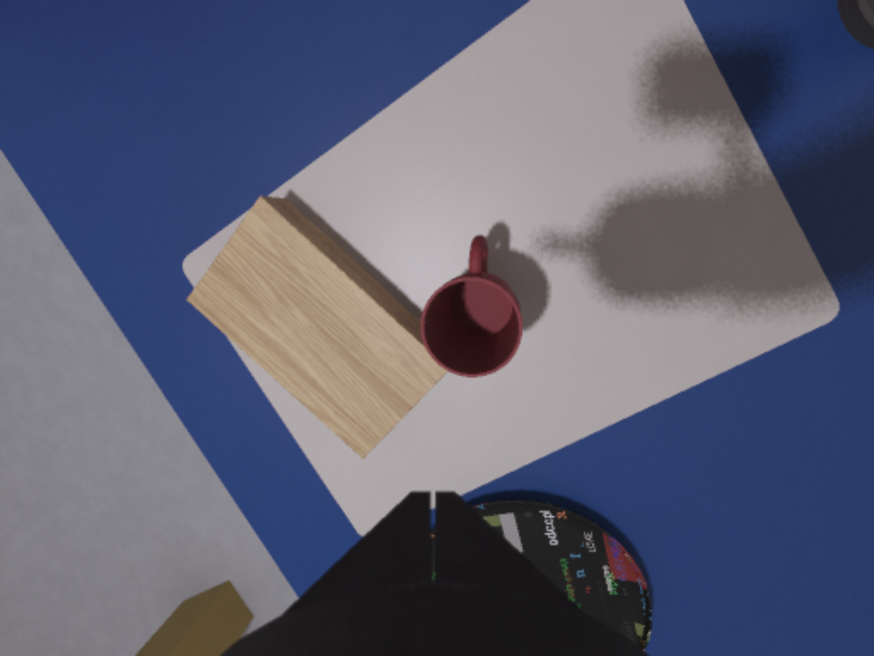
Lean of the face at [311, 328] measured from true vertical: 90 deg
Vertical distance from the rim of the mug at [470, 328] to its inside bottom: 9 centimetres
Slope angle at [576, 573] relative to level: 0 deg
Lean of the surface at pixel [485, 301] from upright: 90 deg
